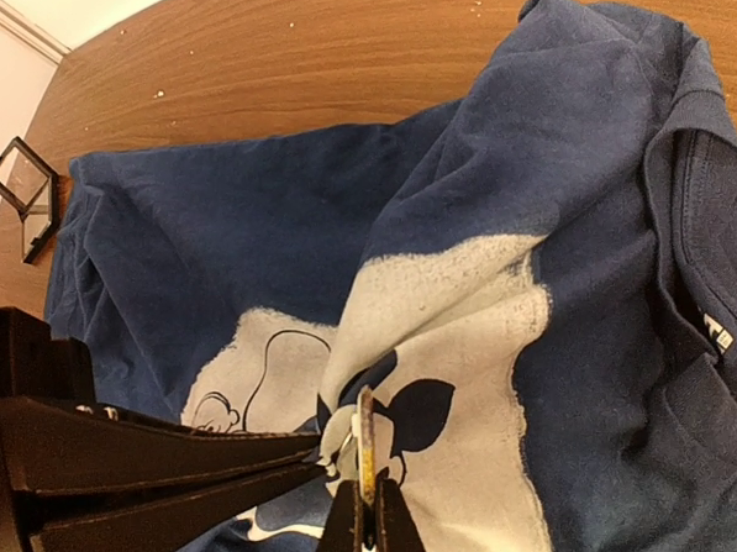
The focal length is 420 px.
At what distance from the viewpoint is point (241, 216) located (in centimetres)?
23.7

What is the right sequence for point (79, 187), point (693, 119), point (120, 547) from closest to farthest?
point (120, 547), point (693, 119), point (79, 187)

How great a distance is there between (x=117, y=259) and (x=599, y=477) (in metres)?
0.301

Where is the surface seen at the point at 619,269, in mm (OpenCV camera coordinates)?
(97, -2, 143)

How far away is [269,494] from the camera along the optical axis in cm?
9.2

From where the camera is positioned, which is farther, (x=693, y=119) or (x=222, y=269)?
(x=222, y=269)

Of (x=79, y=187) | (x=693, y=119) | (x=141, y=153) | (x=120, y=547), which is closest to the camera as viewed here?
(x=120, y=547)

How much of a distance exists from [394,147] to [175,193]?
5.91 inches

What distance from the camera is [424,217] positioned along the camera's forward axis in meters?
0.142

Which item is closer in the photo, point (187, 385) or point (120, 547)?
point (120, 547)

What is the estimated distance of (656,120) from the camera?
0.480ft

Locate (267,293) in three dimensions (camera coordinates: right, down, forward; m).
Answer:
(-0.053, 0.009, 0.217)

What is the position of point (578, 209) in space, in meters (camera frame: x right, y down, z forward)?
(0.077, -0.024, 0.139)

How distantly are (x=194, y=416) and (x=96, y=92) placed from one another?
0.409 meters

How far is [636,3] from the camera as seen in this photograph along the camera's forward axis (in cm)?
19.1

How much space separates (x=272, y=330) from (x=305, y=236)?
5.2 cm

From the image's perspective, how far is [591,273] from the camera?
0.464 feet

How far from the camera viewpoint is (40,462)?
0.061 meters

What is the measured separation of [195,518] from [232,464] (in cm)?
1.6

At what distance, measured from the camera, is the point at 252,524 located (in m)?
0.182

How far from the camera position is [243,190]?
0.801 ft

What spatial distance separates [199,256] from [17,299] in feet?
0.998

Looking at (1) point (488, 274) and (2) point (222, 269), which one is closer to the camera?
(1) point (488, 274)
